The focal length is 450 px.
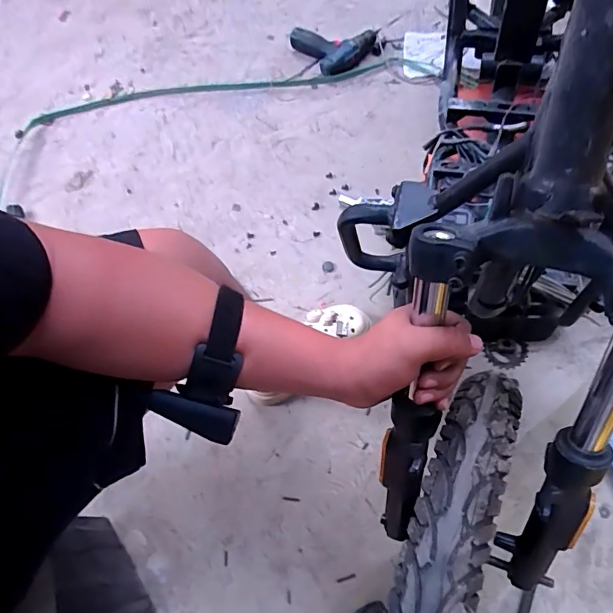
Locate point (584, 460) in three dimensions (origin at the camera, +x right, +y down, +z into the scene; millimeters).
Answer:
(216, 119, 319)

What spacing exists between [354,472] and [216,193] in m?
0.758

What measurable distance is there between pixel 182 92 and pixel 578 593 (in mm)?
1435

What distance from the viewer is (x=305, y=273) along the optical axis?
1057 mm

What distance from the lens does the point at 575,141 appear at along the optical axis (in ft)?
0.867

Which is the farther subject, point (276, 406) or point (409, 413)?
point (276, 406)

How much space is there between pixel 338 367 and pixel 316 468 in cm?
54.8

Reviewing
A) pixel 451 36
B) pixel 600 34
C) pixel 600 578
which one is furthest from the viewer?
pixel 451 36

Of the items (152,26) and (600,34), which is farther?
(152,26)

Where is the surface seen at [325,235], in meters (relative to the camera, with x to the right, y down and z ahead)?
(0.052, -0.161, 1.087)

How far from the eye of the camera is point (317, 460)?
843 millimetres

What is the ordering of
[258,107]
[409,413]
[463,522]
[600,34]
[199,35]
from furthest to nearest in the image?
[199,35] → [258,107] → [409,413] → [463,522] → [600,34]

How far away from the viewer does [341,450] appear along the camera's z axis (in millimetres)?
848

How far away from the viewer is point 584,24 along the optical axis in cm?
24.2

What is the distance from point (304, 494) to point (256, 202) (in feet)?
2.351

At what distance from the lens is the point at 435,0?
1412 mm

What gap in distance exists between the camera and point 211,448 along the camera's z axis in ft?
2.923

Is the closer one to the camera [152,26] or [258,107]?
[258,107]

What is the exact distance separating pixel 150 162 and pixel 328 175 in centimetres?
49.3

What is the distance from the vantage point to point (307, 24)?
4.671 feet

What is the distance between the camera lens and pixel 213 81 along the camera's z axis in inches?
55.53

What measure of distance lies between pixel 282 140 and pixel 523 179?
40.88 inches

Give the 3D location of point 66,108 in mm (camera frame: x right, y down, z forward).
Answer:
(-645, -533, 1402)
